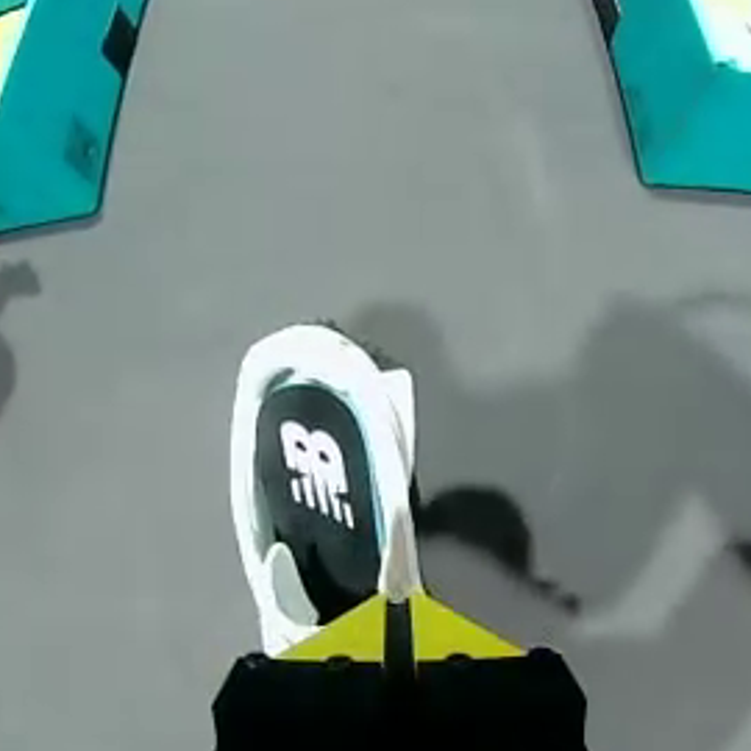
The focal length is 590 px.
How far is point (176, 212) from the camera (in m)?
0.389
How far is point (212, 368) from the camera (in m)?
0.369
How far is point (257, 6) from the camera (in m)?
0.414
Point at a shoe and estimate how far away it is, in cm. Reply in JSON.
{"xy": [321, 413], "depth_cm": 26.9}
